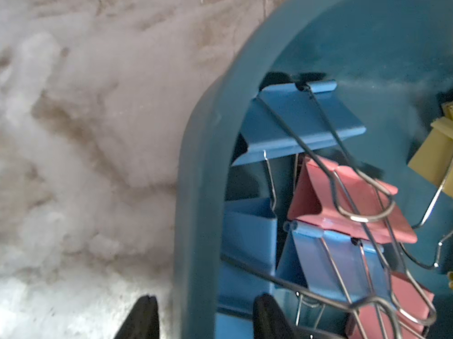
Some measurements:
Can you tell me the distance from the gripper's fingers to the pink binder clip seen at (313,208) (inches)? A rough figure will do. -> around 2 inches
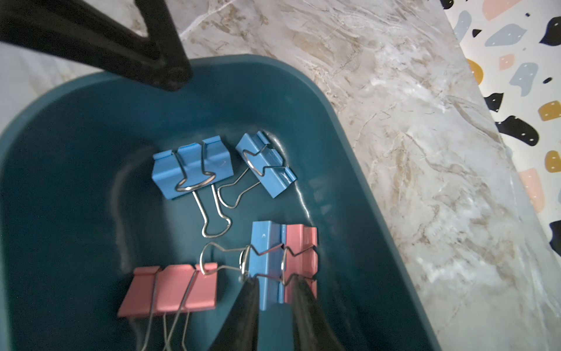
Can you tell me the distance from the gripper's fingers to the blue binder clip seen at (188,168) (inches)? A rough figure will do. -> around 3 inches
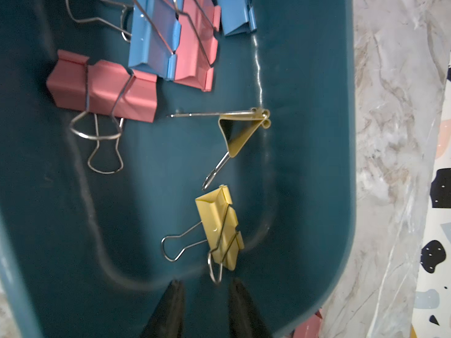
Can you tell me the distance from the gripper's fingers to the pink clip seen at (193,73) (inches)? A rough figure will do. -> around 4 inches
